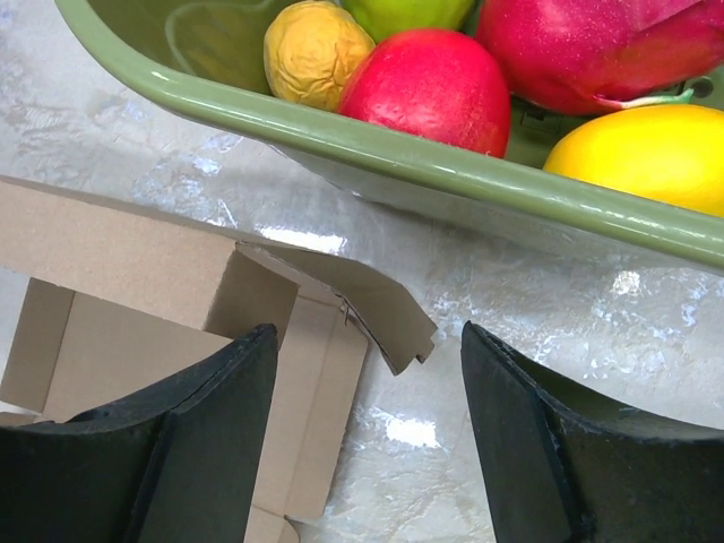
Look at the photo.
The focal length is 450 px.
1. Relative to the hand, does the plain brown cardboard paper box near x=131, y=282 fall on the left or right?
Left
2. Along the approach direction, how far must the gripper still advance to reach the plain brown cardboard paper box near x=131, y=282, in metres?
Approx. 0.007 m
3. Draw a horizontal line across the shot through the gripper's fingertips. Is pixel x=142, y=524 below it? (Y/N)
Y
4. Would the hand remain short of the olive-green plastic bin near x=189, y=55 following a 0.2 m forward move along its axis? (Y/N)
N
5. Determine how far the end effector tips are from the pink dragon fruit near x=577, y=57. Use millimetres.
Approx. 131 mm
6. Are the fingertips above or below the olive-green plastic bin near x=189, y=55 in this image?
Below
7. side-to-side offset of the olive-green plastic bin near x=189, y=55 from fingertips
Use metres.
Left 0.067 m
